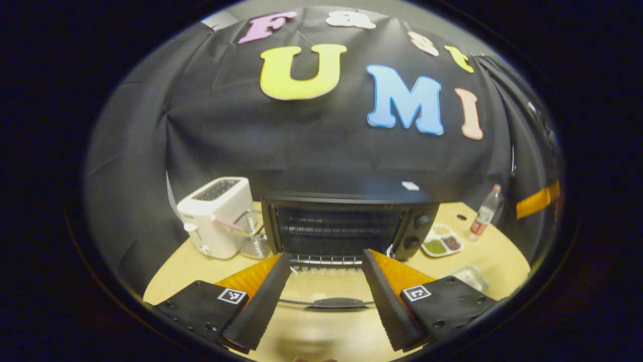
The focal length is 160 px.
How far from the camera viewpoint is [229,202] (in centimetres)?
33.8

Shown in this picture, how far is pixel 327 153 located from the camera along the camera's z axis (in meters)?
0.572

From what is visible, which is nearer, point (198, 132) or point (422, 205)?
point (422, 205)

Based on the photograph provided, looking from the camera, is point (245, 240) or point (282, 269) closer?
point (282, 269)

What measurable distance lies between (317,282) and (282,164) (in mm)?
463

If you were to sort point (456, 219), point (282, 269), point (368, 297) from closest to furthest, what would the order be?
point (282, 269) < point (368, 297) < point (456, 219)

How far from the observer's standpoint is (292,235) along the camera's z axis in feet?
1.361

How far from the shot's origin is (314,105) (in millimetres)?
512

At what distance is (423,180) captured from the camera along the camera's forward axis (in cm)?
60.4

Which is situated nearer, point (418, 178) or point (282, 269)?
point (282, 269)

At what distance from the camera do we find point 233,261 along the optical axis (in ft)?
1.083

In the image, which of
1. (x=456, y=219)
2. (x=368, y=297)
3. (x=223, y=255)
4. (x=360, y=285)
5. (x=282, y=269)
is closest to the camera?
(x=282, y=269)

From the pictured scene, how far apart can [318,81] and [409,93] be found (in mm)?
375

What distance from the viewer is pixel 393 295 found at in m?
0.064

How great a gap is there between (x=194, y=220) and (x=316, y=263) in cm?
30.3

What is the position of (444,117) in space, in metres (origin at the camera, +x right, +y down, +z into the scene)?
(0.554, -0.343, 0.507)

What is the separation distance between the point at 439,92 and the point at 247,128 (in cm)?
86.5

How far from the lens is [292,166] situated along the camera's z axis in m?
0.586

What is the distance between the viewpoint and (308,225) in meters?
0.440

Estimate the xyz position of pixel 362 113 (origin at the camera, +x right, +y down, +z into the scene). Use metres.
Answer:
(0.150, -0.295, 0.524)

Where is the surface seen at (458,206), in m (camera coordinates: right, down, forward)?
(0.687, 0.124, 0.585)

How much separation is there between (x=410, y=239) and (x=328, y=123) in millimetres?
486

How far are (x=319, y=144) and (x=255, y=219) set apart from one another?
0.360 meters
